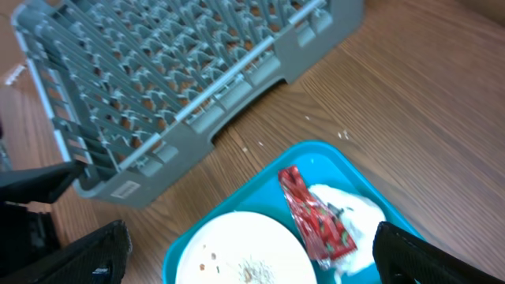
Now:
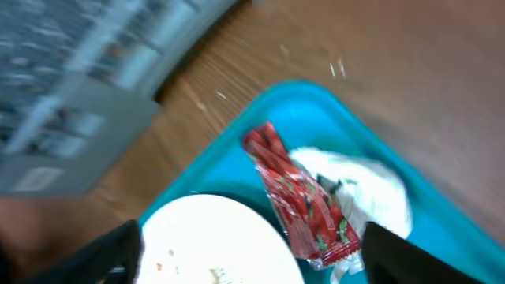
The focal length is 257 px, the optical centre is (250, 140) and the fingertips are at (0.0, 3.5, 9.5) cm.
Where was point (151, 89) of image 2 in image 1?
[213, 134]
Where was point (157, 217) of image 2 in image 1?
[210, 225]
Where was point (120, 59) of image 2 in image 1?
[202, 114]
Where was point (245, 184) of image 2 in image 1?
[275, 208]
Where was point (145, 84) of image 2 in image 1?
[211, 131]
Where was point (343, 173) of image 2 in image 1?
[345, 203]
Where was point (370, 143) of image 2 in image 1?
[363, 185]
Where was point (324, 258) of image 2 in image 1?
[332, 256]
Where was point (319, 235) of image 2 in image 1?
[328, 243]
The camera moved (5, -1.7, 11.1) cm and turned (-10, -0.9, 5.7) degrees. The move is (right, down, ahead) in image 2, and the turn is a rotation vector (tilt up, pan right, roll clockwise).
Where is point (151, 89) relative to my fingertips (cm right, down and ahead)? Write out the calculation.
Match in image 1: (213, 134)
Lens distortion: small
Without the rotation = (213, 134) rotated by (10, 0.9, -5.7) degrees = (214, 92)
Parallax in x = 214 - 151 = 63 px
Pixels from centre = 214 - 250 = -36 px
Depth = (focal length × move right - pixels from centre × move ahead) / parallax = (257 × 5 - (-36) × 11.1) / 63 = (1285 - (-399.6)) / 63 = 1684.6 / 63 = 26.7 cm
Right of the camera ≈ -10.4 cm
Down from the camera ≈ -5.4 cm
From the fingertips = (right, down, depth) - fingertips = (-10.4, -5.4, 26.7) - (0.0, 3.5, 9.5) = (-10.4, -8.9, 17.2) cm
Between the fingers? no
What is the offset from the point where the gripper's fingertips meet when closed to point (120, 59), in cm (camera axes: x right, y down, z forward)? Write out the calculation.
Match in image 1: (202, 114)
Lens distortion: small
Without the rotation = (202, 114) rotated by (10, 0.9, -5.7) degrees = (200, 73)
Parallax in x = 200 - 120 = 80 px
Pixels from centre = 200 - 250 = -50 px
Depth = (focal length × move right - pixels from centre × move ahead) / parallax = (257 × 5 - (-50) × 11.1) / 80 = (1285 - (-555)) / 80 = 1840 / 80 = 23.0 cm
Right of the camera ≈ -11.7 cm
Down from the camera ≈ -7.4 cm
From the fingertips = (right, down, depth) - fingertips = (-11.7, -7.4, 23.0) - (0.0, 3.5, 9.5) = (-11.7, -10.9, 13.5) cm
Between the fingers? no
